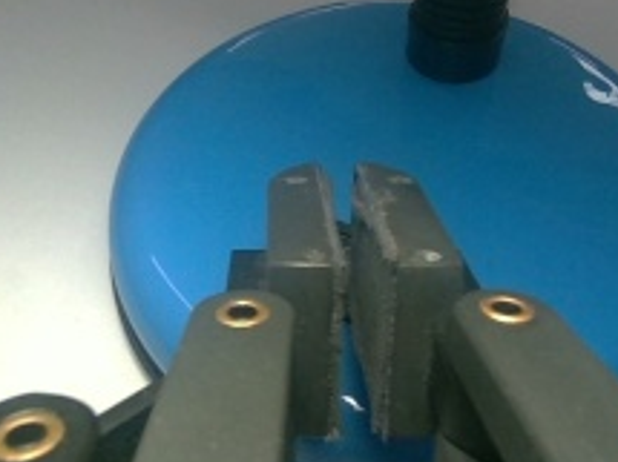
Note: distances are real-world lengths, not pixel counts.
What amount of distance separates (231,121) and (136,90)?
0.060 meters

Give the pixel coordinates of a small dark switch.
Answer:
[248, 268]

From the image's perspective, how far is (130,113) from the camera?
0.624ft

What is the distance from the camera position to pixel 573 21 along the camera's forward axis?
212 millimetres

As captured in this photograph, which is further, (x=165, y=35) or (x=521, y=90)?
(x=165, y=35)

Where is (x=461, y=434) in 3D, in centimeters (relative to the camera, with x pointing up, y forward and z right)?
(-2.4, 7.4, 1.8)

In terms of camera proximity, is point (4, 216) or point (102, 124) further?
point (102, 124)

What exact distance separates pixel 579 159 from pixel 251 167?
7.4cm

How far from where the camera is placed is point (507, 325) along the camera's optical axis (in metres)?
0.070

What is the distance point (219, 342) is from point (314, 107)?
0.316 ft

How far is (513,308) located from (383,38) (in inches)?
4.43

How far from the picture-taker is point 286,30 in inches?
6.71

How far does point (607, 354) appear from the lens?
0.117 metres

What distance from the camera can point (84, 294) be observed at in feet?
0.498

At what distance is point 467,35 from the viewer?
0.149 metres

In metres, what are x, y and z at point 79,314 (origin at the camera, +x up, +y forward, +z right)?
(-0.020, 0.149, -0.055)

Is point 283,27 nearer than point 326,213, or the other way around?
point 326,213

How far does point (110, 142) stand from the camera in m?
0.183
